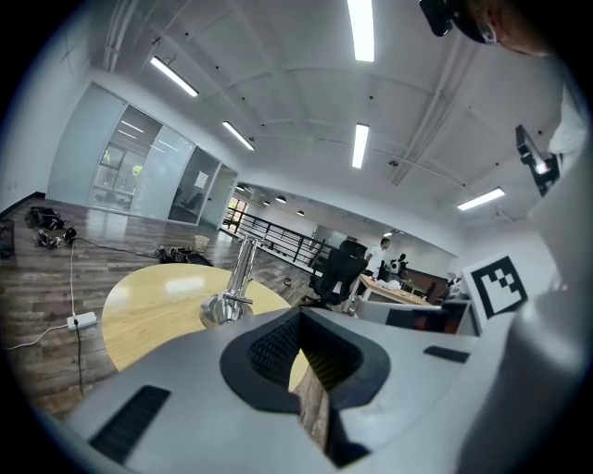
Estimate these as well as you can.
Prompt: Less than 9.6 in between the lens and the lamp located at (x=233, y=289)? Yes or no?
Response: No.

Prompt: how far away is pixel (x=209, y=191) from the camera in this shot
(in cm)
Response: 414.5 cm.

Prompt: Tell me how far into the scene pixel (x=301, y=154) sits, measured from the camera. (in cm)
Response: 431.3 cm.

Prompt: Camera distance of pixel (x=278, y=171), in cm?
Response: 451.4 cm.

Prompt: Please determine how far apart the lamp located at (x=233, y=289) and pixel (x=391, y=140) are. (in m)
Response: 3.764 m.

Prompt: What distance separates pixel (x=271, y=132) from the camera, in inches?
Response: 151.8 in.

